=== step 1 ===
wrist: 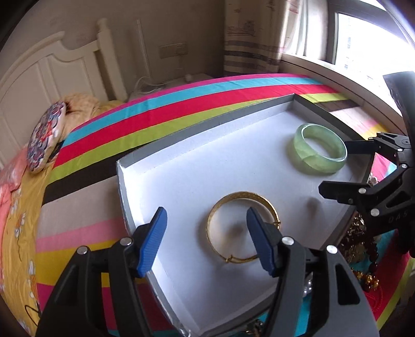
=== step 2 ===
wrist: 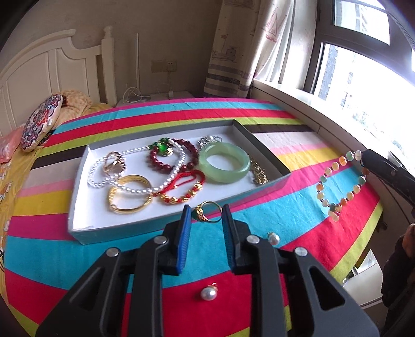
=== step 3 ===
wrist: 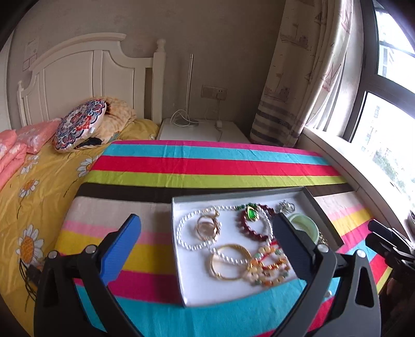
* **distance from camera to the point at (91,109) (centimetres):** 62.7
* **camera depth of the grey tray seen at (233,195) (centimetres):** 28.3
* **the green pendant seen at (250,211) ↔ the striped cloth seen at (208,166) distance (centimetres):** 16.7
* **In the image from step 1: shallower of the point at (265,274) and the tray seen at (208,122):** point at (265,274)
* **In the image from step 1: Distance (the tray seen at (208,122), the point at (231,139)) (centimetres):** 3.8
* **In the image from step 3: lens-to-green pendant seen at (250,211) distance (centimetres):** 27.4
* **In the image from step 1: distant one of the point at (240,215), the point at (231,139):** point at (231,139)
